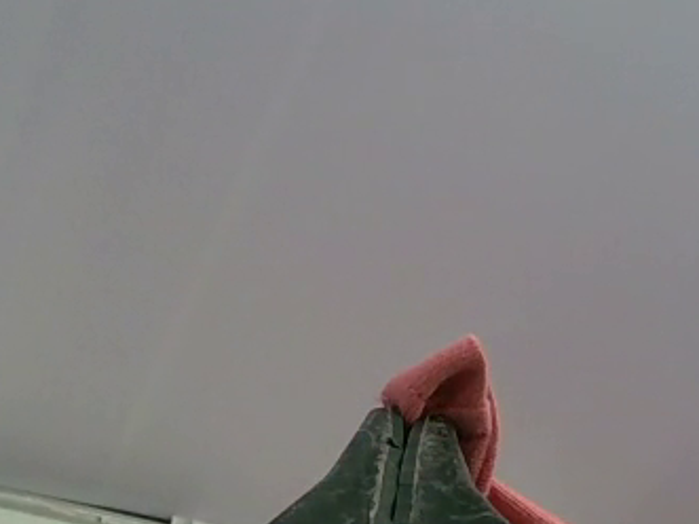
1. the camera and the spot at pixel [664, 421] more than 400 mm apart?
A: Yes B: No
A
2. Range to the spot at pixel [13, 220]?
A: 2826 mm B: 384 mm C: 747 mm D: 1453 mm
C
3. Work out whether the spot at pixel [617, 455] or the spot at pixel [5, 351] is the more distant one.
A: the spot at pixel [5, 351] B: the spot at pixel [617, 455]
B
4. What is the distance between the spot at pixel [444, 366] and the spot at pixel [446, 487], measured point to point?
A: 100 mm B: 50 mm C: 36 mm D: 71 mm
C
